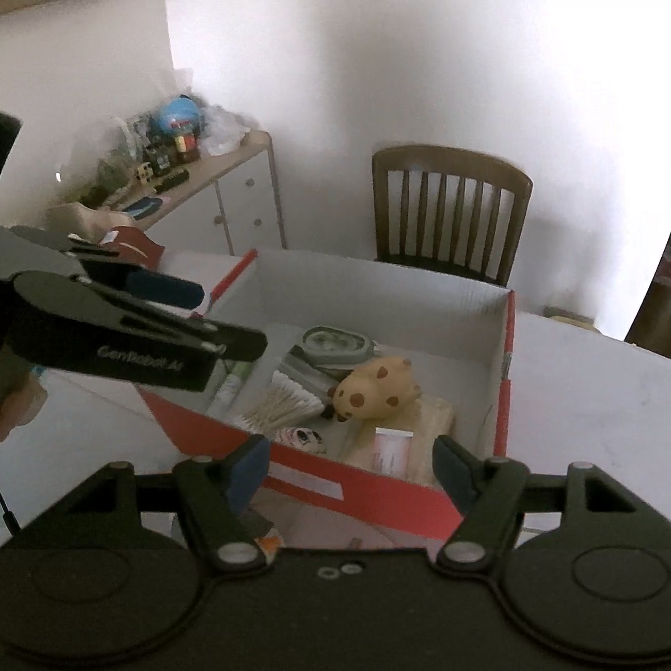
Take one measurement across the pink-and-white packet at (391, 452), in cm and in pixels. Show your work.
Actual size ≈ 2.7 cm
Edge pixels: (373, 450), (408, 455)
Apparent size = √((408 - 373)² + (455 - 450)²) = 35 px
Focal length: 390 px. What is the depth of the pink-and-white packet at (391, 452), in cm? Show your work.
Distance from the camera = focal length × actual size / apparent size = 390 × 2.7 / 35 = 30.1 cm
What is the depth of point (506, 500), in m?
0.07
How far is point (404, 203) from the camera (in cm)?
108.2
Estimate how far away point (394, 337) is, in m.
0.42
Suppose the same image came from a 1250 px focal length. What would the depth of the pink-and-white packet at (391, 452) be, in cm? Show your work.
Distance from the camera = focal length × actual size / apparent size = 1250 × 2.7 / 35 = 96.4 cm
